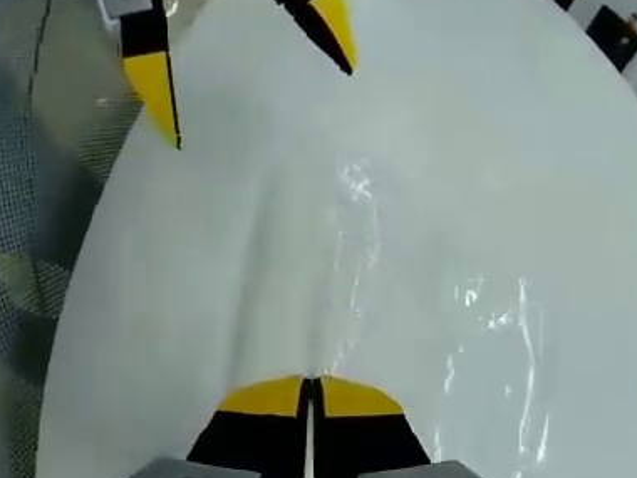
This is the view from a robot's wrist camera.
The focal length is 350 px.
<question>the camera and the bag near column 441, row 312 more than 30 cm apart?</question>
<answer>No.</answer>
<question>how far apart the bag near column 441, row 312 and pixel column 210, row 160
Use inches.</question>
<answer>About 7.8 in.</answer>
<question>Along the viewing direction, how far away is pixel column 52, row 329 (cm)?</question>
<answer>About 16.6 cm.</answer>
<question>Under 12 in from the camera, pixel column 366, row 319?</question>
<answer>Yes.</answer>
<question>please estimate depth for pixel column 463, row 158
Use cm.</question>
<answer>About 30.9 cm.</answer>
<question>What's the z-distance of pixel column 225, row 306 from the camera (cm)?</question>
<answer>About 20.1 cm.</answer>
